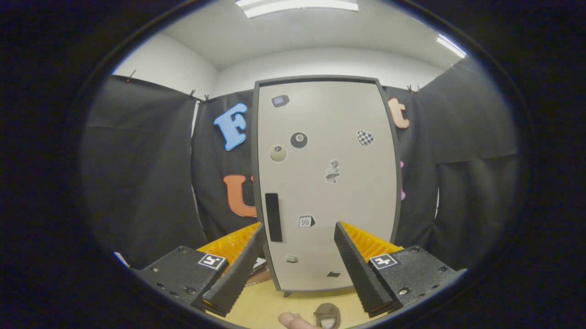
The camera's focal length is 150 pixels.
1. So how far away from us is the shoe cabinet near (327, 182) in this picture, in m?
Maybe 0.346 m.
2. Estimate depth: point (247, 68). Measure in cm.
Around 163.5 cm.
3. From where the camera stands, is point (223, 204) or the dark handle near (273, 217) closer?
Pretty sure it's the dark handle near (273, 217).
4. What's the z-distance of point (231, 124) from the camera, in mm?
The camera is 1038 mm from point (231, 124).
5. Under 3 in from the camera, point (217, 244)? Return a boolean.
false
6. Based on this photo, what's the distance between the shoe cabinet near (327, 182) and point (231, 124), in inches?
Somewhere around 39.7 in.
